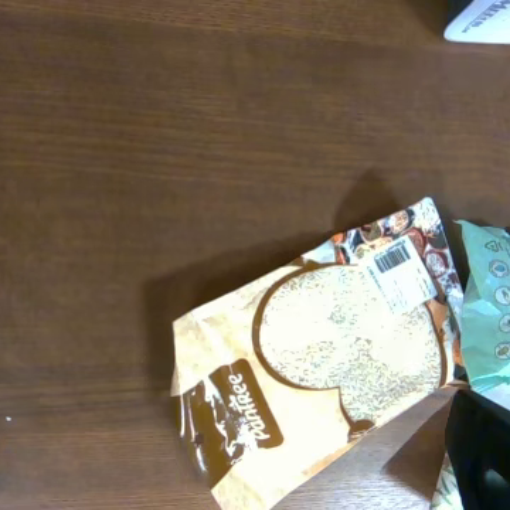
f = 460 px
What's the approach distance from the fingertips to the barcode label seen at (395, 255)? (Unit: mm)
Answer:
Around 228 mm to go.
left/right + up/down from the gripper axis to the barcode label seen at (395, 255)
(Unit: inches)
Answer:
Move 4.9 in right and 2.9 in down.
